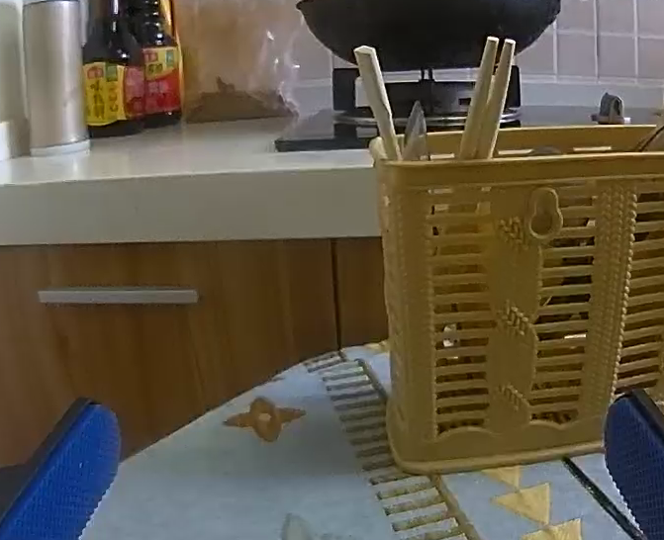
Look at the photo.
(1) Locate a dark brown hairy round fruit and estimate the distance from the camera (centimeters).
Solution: Not in view.
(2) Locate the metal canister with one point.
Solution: (54, 63)
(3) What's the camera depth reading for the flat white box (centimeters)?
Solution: Not found.
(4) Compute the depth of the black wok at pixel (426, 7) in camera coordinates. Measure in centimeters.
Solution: 55.9 cm.
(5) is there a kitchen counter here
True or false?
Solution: True.
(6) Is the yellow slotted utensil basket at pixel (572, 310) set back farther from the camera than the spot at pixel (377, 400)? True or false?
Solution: False.
